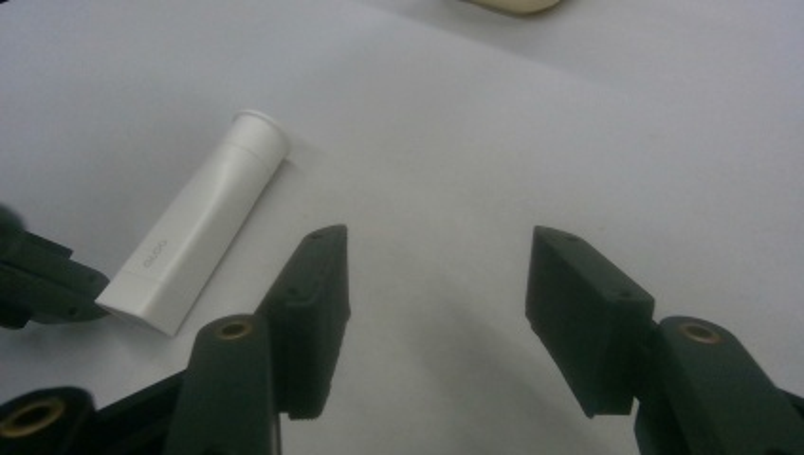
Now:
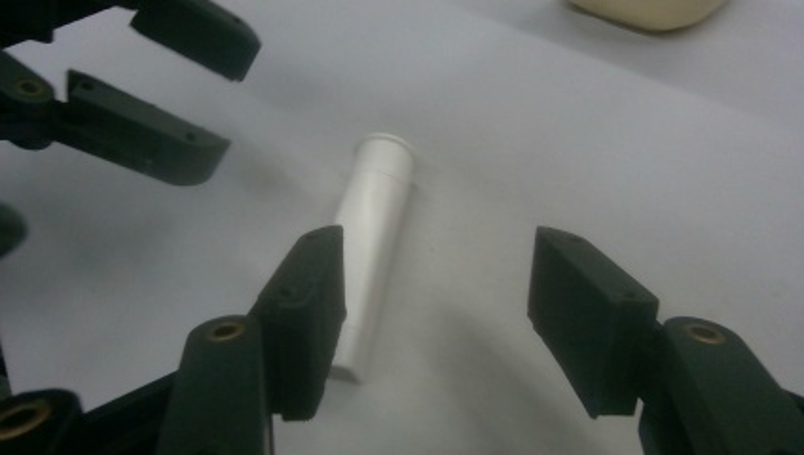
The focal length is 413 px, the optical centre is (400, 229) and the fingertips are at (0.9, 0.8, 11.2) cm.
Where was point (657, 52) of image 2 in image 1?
[525, 33]
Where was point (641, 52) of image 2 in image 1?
[512, 33]
